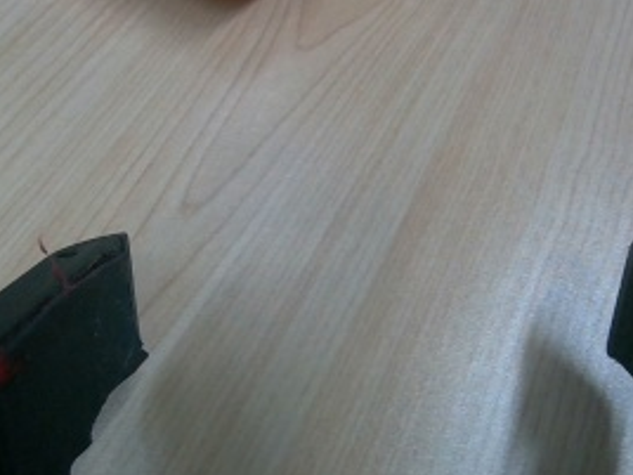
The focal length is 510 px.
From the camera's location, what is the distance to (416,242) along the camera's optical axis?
0.115 m

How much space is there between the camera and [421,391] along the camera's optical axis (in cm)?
10.0

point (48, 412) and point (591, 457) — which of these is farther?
point (591, 457)

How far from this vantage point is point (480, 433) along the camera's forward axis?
0.095 metres

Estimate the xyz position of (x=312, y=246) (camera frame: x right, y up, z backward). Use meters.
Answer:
(-0.001, -0.002, -0.115)

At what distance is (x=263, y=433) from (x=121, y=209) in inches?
2.45

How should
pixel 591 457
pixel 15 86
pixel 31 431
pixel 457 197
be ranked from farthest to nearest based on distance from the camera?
pixel 15 86 > pixel 457 197 > pixel 591 457 > pixel 31 431

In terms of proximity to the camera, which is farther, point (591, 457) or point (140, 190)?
point (140, 190)

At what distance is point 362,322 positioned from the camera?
0.107m

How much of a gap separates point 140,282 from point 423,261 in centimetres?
6.2

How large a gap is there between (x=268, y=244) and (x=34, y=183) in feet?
0.201

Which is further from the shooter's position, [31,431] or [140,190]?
[140,190]

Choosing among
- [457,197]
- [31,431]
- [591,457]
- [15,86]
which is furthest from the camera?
[15,86]

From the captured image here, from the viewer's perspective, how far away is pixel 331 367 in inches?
4.02

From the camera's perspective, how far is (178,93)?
13.9 cm

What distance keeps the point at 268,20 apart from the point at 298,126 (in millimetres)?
43

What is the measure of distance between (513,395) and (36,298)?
0.278ft

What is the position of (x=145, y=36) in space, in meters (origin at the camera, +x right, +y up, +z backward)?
(-0.050, 0.059, -0.151)

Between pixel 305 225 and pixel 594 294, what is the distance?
64 mm

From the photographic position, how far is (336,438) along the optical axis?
0.314 feet

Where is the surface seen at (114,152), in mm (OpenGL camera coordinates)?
(-51, 22, -130)

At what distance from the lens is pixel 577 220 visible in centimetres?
11.7

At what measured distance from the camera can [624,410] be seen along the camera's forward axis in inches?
3.81
